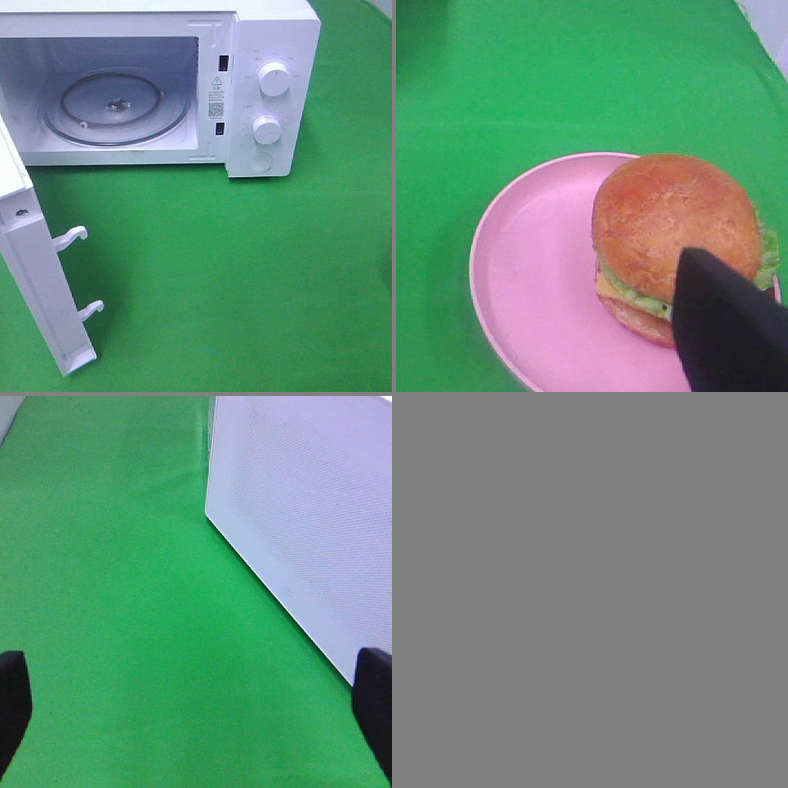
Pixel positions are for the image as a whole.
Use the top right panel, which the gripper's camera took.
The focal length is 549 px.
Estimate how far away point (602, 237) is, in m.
0.343
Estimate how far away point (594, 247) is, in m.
0.353
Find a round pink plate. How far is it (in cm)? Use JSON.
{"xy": [532, 279], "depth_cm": 39.3}
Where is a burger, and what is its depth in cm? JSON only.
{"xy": [670, 223], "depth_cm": 32.2}
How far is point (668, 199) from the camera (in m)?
0.328
